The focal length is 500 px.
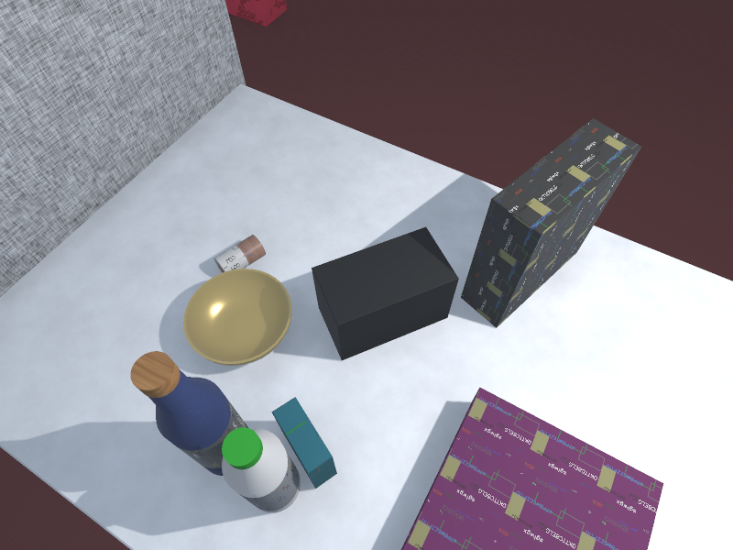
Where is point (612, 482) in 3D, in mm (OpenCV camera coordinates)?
(241, 203, 487)

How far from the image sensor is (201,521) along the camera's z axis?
517 mm

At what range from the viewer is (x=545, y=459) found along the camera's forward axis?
49.8cm

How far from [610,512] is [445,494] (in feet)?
0.512

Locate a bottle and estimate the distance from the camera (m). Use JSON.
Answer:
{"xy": [260, 469], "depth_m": 0.410}

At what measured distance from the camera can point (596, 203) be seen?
1.835ft

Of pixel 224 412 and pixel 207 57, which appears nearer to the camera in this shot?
pixel 224 412

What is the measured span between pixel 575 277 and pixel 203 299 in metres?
0.493

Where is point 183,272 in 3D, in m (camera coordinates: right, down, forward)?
(-0.251, -0.003, 0.682)

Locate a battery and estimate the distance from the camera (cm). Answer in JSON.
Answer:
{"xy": [240, 255], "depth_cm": 66.0}

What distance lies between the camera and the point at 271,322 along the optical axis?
0.636 m

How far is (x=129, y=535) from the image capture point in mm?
510

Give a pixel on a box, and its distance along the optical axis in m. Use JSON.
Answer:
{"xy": [544, 219], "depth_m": 0.477}

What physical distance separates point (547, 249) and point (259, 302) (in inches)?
14.13

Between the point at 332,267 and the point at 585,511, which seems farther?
the point at 332,267

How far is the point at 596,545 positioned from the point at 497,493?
0.097 meters

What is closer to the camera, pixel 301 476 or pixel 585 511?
pixel 585 511

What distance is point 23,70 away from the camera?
1.855 feet

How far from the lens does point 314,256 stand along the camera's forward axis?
27.40 inches

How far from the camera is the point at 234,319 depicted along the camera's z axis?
639 mm
